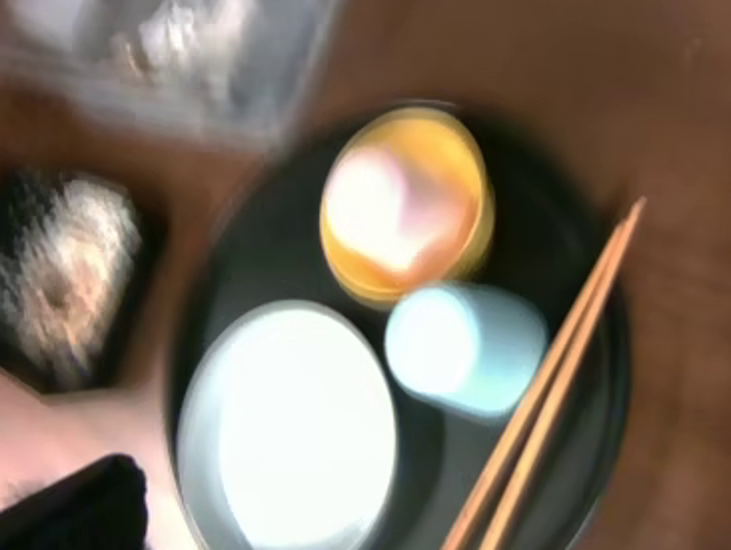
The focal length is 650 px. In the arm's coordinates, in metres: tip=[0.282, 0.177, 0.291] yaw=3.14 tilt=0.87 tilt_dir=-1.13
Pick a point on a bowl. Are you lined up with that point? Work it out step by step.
Bowl: pixel (418, 133)
Going straight down, the gripper lands at: (704, 482)
Gap right in the picture ≈ -0.147 m
Gap up in the picture ≈ 0.219 m
Picture right, in the arm's axes = (cos(yaw), sin(yaw)) = (cos(3.14), sin(3.14)) = (-1.000, 0.002)
Picture up, in the arm's axes = (-sin(yaw), cos(yaw)) = (-0.002, -1.000)
Move = gap right * picture right + gap up * picture up = -0.147 * (-1.000, 0.002) + 0.219 * (-0.002, -1.000) = (0.147, -0.219) m
Target = tip + move = (0.282, 0.177) + (0.147, -0.219) = (0.429, -0.042) m
Length of the move = sqrt(0.147^2 + (-0.219)^2) = 0.264 m
Lined up (within 0.02 m)? 0.264 >= 0.02, so no
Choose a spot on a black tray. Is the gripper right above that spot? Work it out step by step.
Black tray: pixel (266, 267)
Going straight down, the gripper lands at: (704, 482)
Gap right in the picture ≈ -0.311 m
Gap up in the picture ≈ 0.162 m
Picture right, in the arm's axes = (cos(yaw), sin(yaw)) = (cos(3.14), sin(3.14)) = (-1.000, 0.002)
Picture up, in the arm's axes = (-sin(yaw), cos(yaw)) = (-0.002, -1.000)
Move = gap right * picture right + gap up * picture up = -0.311 * (-1.000, 0.002) + 0.162 * (-0.002, -1.000) = (0.311, -0.163) m
Target = tip + move = (0.282, 0.177) + (0.311, -0.163) = (0.593, 0.014) m
Length of the move = sqrt(0.311^2 + (-0.163)^2) = 0.351 m
Lined up (within 0.02 m)? 0.351 >= 0.02, so no
